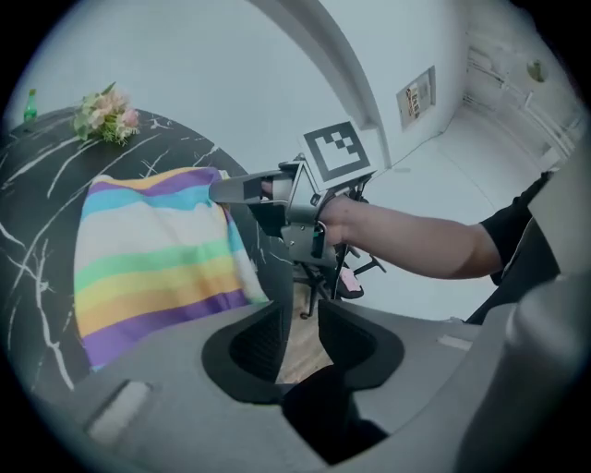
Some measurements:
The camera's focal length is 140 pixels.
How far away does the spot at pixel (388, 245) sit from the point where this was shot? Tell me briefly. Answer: The depth is 0.156 meters.
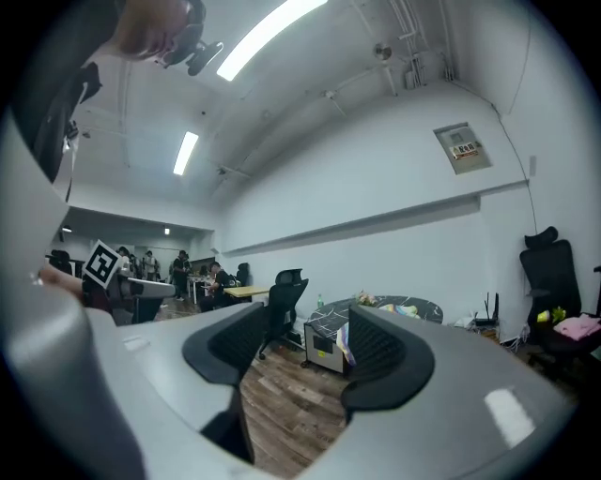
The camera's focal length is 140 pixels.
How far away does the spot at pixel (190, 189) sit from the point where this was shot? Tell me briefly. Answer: The depth is 3.165 meters.
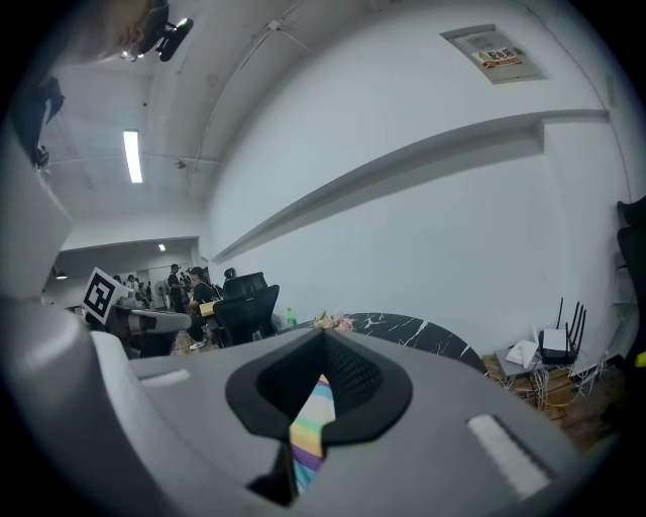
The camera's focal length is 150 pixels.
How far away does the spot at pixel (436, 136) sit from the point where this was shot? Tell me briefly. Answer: The depth is 0.512 meters.
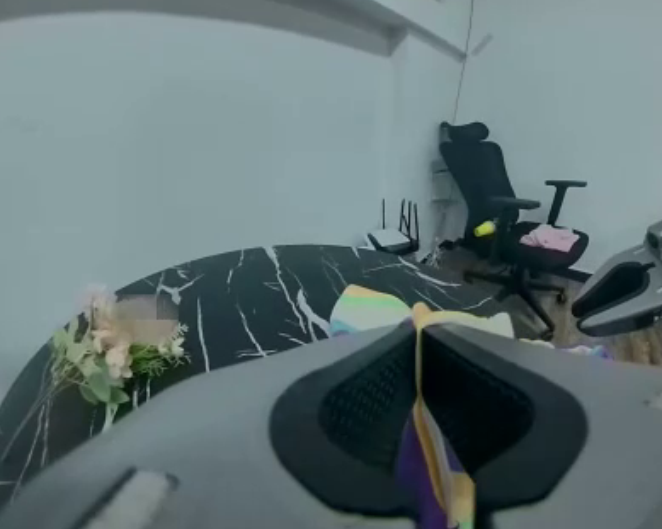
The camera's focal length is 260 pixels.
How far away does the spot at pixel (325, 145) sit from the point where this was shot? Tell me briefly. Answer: The depth is 0.997 meters.
